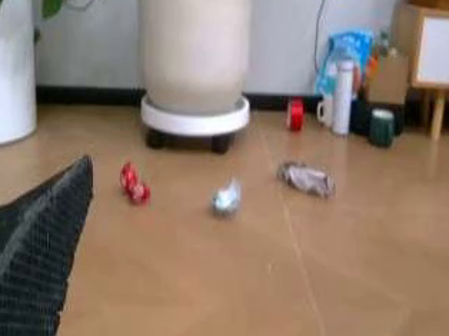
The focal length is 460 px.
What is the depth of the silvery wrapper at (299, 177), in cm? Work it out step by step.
Real span ≈ 17.3 cm
Edge pixels: (278, 170), (332, 188)
Span in the image = √((332 - 278)² + (188 - 170)²) = 57 px
Depth = focal length · real span / span in the image = 460 · 17.3 / 57 = 139.6 cm
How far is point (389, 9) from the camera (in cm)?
202.1
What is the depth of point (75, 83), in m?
2.027
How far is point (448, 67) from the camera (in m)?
1.761
